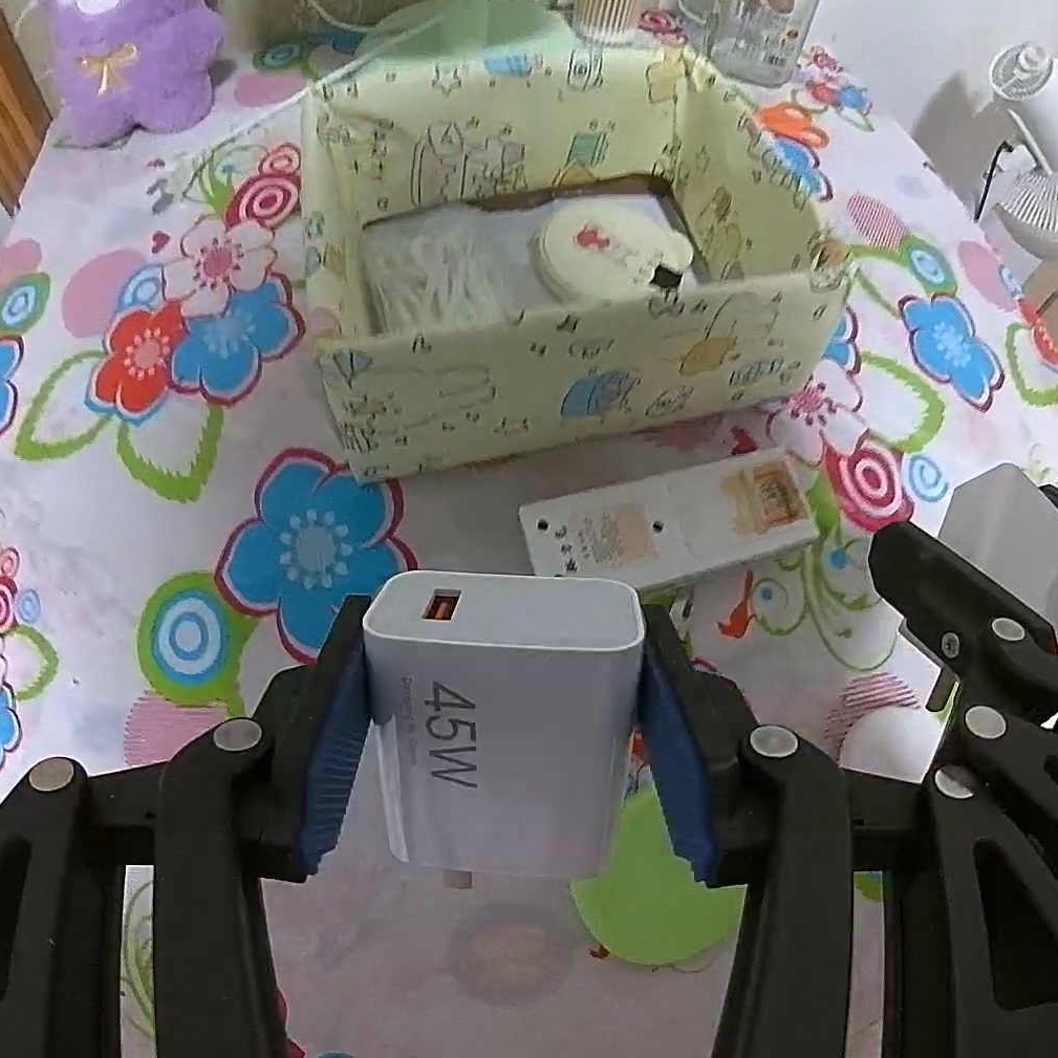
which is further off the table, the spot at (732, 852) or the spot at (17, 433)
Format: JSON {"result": "spot at (732, 852)"}
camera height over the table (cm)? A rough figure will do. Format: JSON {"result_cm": 25}
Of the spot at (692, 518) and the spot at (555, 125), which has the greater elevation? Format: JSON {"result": "spot at (555, 125)"}
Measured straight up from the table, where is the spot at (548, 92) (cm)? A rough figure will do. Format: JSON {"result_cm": 8}
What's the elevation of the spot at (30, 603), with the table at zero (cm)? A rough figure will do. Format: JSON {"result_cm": 0}
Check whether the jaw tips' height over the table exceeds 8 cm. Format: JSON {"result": true}
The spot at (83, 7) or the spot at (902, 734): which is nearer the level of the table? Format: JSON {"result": "spot at (902, 734)"}
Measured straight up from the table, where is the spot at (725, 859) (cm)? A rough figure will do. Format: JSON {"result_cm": 18}
